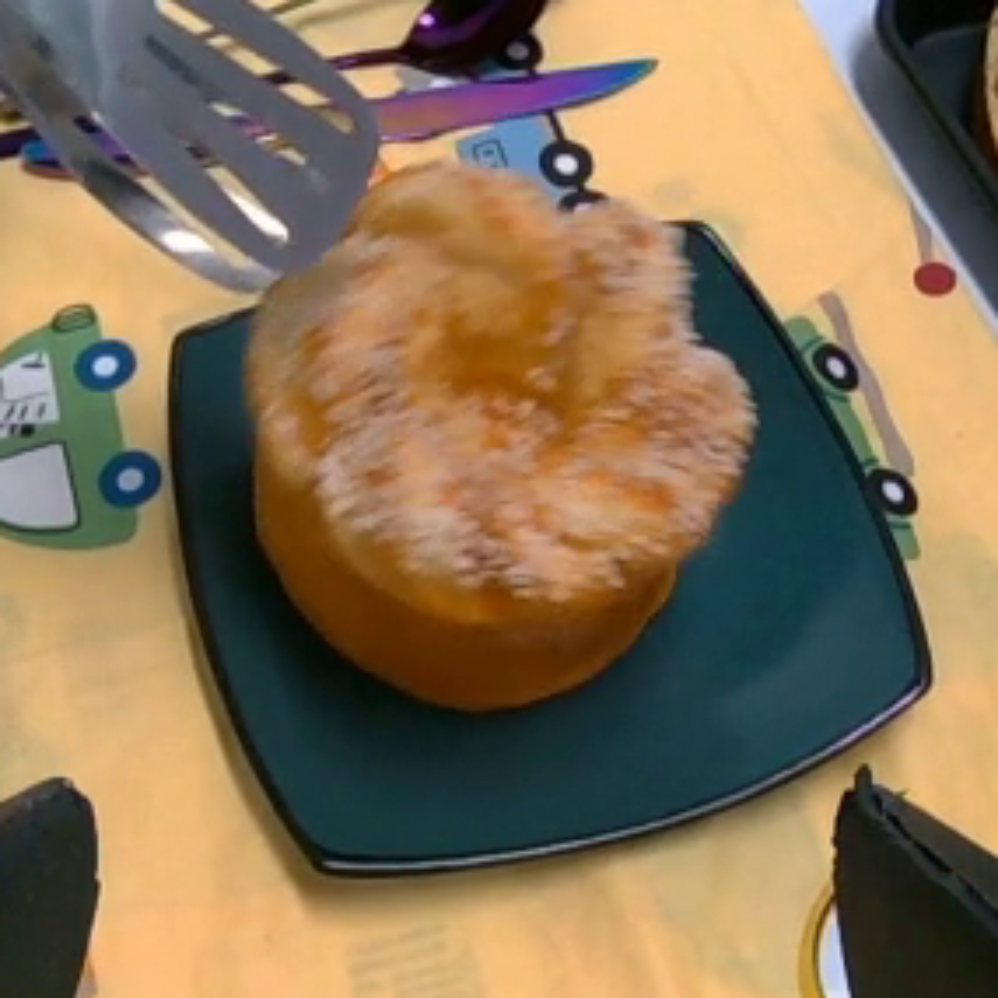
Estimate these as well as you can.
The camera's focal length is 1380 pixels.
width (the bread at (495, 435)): 112 millimetres.
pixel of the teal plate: (803, 677)
